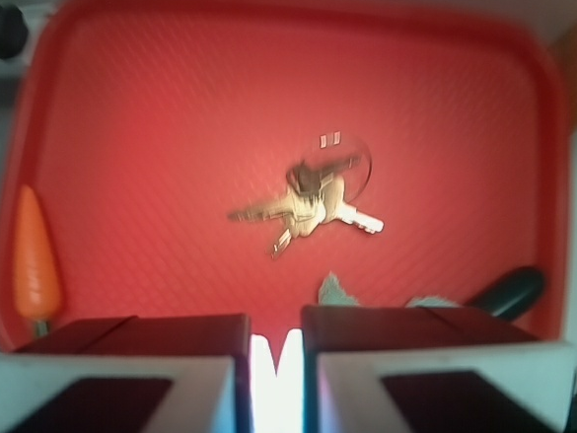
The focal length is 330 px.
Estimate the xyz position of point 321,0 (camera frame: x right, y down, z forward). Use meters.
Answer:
(0.026, -0.166, 0.245)

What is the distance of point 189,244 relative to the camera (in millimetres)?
232

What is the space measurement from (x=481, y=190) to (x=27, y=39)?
40.1 cm

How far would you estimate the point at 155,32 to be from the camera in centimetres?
24.7

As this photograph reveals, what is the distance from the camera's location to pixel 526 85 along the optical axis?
0.823 ft

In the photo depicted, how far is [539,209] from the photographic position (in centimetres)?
23.7

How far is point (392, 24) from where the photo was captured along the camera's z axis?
0.817 ft

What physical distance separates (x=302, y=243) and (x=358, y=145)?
0.272ft

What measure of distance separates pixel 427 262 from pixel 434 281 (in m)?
0.014

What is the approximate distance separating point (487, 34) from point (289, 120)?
16.8cm

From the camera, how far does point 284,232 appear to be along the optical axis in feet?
0.768

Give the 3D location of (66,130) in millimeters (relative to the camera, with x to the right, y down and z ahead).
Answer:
(-173, -67, 236)

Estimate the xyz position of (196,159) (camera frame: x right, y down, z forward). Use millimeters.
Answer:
(-68, -43, 238)

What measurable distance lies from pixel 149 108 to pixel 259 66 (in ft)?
0.298

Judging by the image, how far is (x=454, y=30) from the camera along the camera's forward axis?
0.247m

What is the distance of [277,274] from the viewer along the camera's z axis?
23.3 centimetres

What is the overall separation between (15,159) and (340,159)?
0.247 meters

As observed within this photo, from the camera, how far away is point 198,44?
24.7cm
